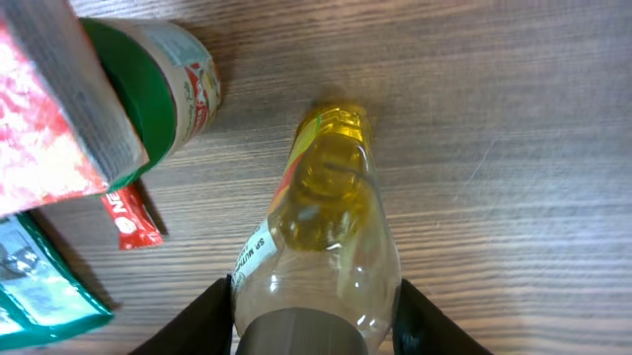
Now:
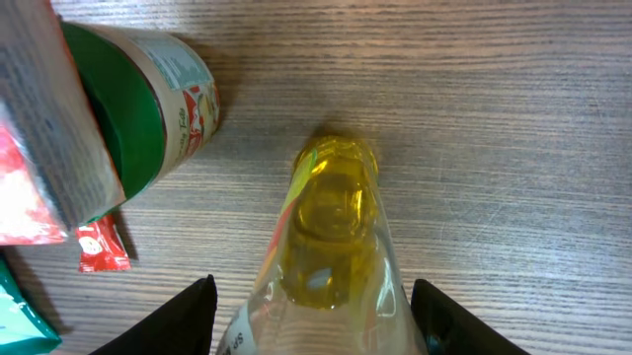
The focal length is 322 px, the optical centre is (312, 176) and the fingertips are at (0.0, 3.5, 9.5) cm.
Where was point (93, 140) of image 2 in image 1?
[116, 109]
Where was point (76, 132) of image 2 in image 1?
[102, 102]
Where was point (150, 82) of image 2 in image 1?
[155, 60]
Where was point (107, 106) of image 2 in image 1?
[123, 81]
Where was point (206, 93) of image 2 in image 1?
[206, 69]
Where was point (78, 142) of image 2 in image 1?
[105, 110]
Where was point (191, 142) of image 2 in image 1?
[198, 113]
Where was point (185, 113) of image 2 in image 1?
[189, 87]
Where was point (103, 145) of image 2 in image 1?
[124, 113]
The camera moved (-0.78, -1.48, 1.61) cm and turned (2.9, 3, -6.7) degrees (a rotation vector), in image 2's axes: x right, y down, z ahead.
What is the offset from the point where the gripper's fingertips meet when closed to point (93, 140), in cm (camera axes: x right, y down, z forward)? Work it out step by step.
Same point in image 1: (116, 109)
Lens distortion: small
Without the rotation = (116, 109) rotated by (-2.9, -3, 6.7) degrees = (103, 100)
Shift in y = 100 - 140 = -40 px
Pixels from centre = 100 - 176 = -76 px
Depth = (focal length * move down - pixels from centre * move ahead) / shift = (322 * (-1.48) - (-76) * 1.61) / (-40) = (-476.56 - (-122.36)) / (-40) = -354.2 / (-40) = 8.9 cm
Right of the camera = (x - centre x) * depth / focal length = (93 - 312) * 8.9 / 322 = -6.1 cm
Down from the camera = (y - centre y) * depth / focal length = (140 - 176) * 8.9 / 322 = -1.0 cm
From the fingertips = (right, down, depth) - fingertips = (-6.1, -1.0, 8.9) - (0.0, 3.5, 9.5) = (-6.1, -4.5, -0.6) cm
Between the fingers? no
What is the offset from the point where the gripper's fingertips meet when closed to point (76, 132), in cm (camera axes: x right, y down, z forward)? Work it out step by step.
Same point in image 1: (102, 102)
Lens distortion: small
Without the rotation = (102, 102) rotated by (-2.9, -3, 6.7) degrees = (89, 91)
Shift in y = 91 - 132 = -41 px
Pixels from centre = 91 - 176 = -85 px
Depth = (focal length * move down - pixels from centre * move ahead) / shift = (322 * (-1.48) - (-85) * 1.61) / (-41) = (-476.56 - (-136.85)) / (-41) = -339.71 / (-41) = 8.3 cm
Right of the camera = (x - centre x) * depth / focal length = (76 - 312) * 8.3 / 322 = -6.1 cm
Down from the camera = (y - centre y) * depth / focal length = (132 - 176) * 8.3 / 322 = -1.1 cm
From the fingertips = (right, down, depth) - fingertips = (-6.1, -1.1, 8.3) - (0.0, 3.5, 9.5) = (-6.1, -4.6, -1.2) cm
Between the fingers? no
